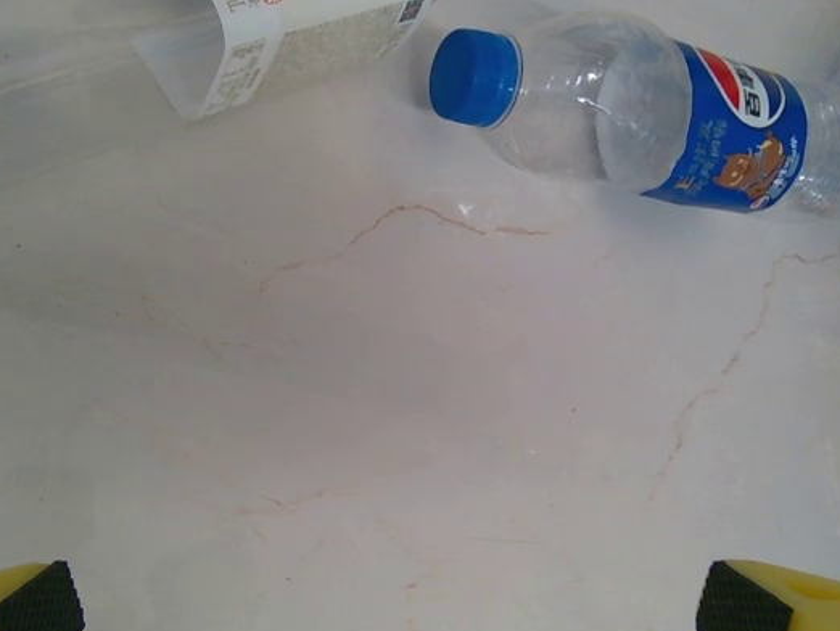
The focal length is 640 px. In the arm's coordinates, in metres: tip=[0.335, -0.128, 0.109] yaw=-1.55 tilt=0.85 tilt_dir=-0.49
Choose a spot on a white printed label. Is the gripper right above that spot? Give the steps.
White printed label: at (296, 28)
Spot straight below the gripper: (216, 566)
Error right in the picture ≈ 0.001 m
Error up in the picture ≈ 0.140 m
Picture right, in the arm's axes = (cos(yaw), sin(yaw)) = (cos(-1.55), sin(-1.55)) = (0.021, -1.000)
Picture up, in the arm's axes = (-sin(yaw), cos(yaw)) = (1.000, 0.021)
Move = error right · picture right + error up · picture up = 0.001 · (0.021, -1.000) + 0.140 · (1.000, 0.021) = (0.140, 0.002) m
Target = tip + move = (0.335, -0.128) + (0.140, 0.002) = (0.475, -0.126) m
Length of the move = √(0.140² + 0.002²) = 0.140 m
Lined up (within 0.02 m)? 0.140 ≥ 0.02, so no
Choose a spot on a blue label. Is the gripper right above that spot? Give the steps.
Blue label: at (739, 164)
Spot straight below the gripper: (216, 566)
Error right in the picture ≈ 0.191 m
Error up in the picture ≈ 0.151 m
Picture right, in the arm's axes = (cos(yaw), sin(yaw)) = (cos(-1.55), sin(-1.55)) = (0.021, -1.000)
Picture up, in the arm's axes = (-sin(yaw), cos(yaw)) = (1.000, 0.021)
Move = error right · picture right + error up · picture up = 0.191 · (0.021, -1.000) + 0.151 · (1.000, 0.021) = (0.155, -0.188) m
Target = tip + move = (0.335, -0.128) + (0.155, -0.188) = (0.490, -0.316) m
Length of the move = √(0.155² + (-0.188)²) = 0.244 m
Lined up (within 0.02 m)? 0.244 ≥ 0.02, so no
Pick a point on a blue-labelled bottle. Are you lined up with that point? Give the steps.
Blue-labelled bottle: at (589, 94)
Spot straight below the gripper: (216, 566)
Error right in the picture ≈ 0.113 m
Error up in the picture ≈ 0.161 m
Picture right, in the arm's axes = (cos(yaw), sin(yaw)) = (cos(-1.55), sin(-1.55)) = (0.021, -1.000)
Picture up, in the arm's axes = (-sin(yaw), cos(yaw)) = (1.000, 0.021)
Move = error right · picture right + error up · picture up = 0.113 · (0.021, -1.000) + 0.161 · (1.000, 0.021) = (0.163, -0.110) m
Target = tip + move = (0.335, -0.128) + (0.163, -0.110) = (0.498, -0.238) m
Length of the move = √(0.163² + (-0.110)²) = 0.197 m
Lined up (within 0.02 m)? 0.197 ≥ 0.02, so no
